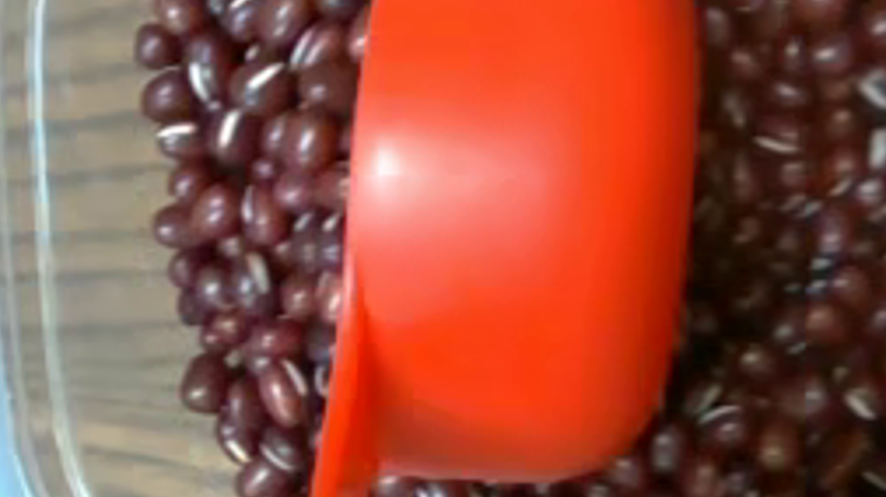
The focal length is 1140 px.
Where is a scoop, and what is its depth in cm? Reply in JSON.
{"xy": [523, 141], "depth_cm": 9.7}
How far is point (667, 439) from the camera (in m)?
0.131
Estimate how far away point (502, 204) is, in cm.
9.7
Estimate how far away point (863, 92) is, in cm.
12.1
